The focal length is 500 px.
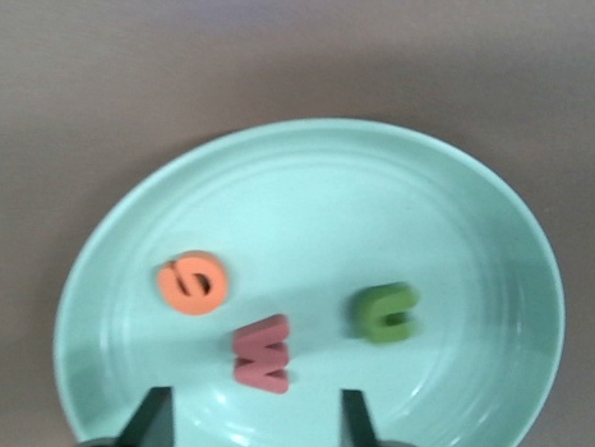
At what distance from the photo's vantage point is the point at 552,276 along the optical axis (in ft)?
0.609

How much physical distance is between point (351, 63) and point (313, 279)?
0.280 ft

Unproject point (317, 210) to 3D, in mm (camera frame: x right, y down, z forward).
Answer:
(8, -5, 193)

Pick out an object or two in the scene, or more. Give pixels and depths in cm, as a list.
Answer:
- green plate (455, 221): 19.4 cm

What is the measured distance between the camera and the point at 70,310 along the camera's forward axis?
0.175 metres

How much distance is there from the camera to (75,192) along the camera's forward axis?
7.35 inches

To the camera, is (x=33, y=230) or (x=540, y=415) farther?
(x=540, y=415)

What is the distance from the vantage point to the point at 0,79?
17.1 cm

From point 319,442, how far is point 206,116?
0.159 meters

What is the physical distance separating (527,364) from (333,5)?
0.164 meters

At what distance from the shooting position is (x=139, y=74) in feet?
0.574

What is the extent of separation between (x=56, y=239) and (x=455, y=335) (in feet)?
0.565

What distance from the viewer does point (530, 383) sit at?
0.209 metres

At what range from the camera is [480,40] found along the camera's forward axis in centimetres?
18.2

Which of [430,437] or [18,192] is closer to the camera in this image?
[18,192]

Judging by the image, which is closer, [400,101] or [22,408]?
[400,101]

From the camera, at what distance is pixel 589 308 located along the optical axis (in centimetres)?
22.7

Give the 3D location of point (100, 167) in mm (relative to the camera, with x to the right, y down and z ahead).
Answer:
(-74, -21, 185)
